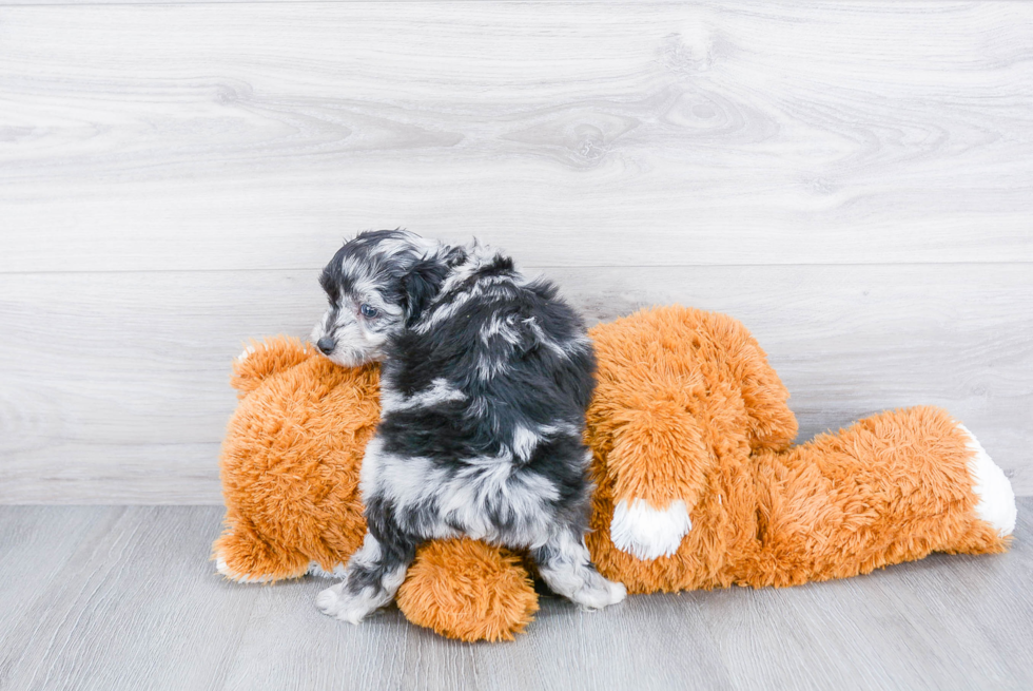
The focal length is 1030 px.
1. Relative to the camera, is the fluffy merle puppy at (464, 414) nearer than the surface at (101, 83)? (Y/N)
Y
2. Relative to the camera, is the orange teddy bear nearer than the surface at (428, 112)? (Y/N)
Y
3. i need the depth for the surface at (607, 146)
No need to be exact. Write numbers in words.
ninety centimetres
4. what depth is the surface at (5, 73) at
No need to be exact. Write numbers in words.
ninety centimetres
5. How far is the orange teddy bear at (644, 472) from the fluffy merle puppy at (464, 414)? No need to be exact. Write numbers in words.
fourteen centimetres
